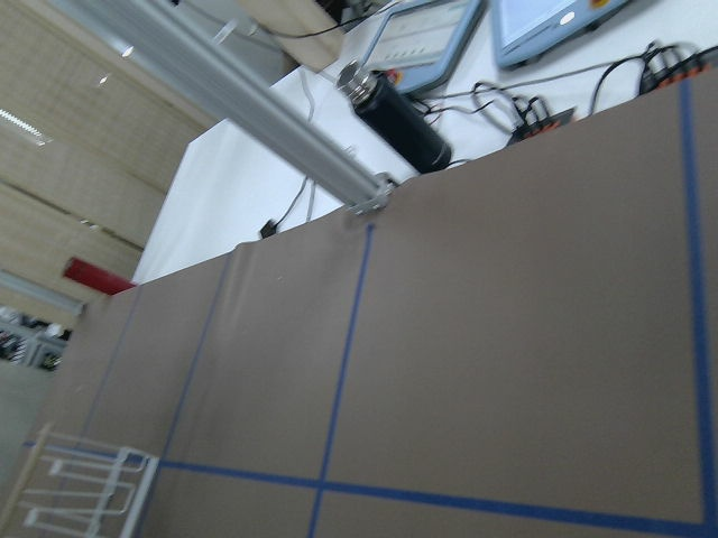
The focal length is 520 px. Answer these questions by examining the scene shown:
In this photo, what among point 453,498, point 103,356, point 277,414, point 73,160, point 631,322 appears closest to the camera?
point 631,322

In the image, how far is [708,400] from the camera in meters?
0.38

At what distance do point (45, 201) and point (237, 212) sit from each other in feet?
3.35

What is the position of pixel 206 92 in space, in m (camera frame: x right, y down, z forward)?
(-0.174, -0.200, 0.591)

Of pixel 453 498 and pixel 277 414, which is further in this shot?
pixel 277 414

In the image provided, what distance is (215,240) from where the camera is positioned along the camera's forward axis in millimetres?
1374

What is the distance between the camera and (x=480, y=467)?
0.48 metres

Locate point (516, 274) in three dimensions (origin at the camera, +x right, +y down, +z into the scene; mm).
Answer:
(166, 7, 545)

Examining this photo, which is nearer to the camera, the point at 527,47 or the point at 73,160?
the point at 527,47

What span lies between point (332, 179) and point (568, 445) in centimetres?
43.7

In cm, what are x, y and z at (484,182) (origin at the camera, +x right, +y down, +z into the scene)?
(15.3, -10.4, 63.4)

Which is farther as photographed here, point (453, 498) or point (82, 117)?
point (82, 117)

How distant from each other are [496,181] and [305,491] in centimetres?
43.8

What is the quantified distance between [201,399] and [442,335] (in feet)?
1.61

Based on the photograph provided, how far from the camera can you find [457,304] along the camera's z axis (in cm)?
58.3

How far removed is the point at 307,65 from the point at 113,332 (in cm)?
84.2

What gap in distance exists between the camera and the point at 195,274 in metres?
1.11

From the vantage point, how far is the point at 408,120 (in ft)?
2.56

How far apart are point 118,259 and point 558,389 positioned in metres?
1.96

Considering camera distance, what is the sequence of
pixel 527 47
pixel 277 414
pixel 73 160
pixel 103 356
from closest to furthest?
pixel 277 414, pixel 527 47, pixel 103 356, pixel 73 160

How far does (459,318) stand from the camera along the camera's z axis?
1.879 ft

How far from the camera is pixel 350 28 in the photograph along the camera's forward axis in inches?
51.79

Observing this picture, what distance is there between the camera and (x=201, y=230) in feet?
4.84
